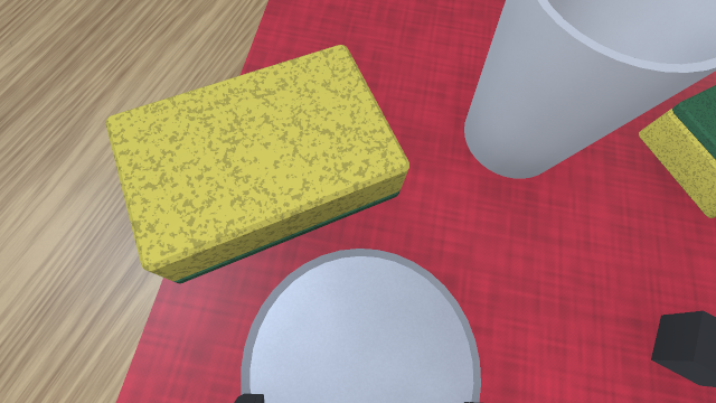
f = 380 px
less depth (the block near 688,346 vs the can near 361,336) ... the can
the sponge near 253,162 depth (from camera) ... 16.0 centimeters
depth to the cup near 578,78 ... 12.0 centimeters
point 232,9 camera depth ... 23.4 centimeters
point 317,22 distance from lens ... 23.2 centimeters
range point 328,355 to the block near 688,346 ... 14.7 centimeters
distance from the cup near 578,78 to the sponge near 253,162 ... 12.2 centimeters
spatial distance point 129,156 to the can near 361,336 ... 11.9 centimeters
